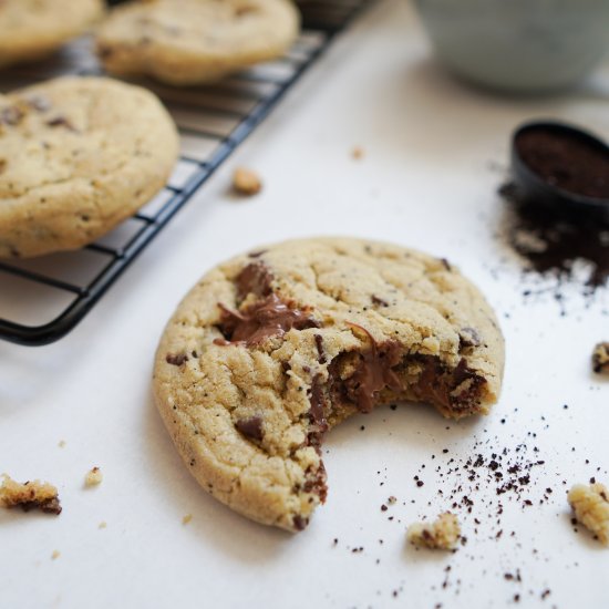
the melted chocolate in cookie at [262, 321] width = 24 mm
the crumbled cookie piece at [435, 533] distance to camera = 236 mm
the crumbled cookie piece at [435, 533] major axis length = 13 mm
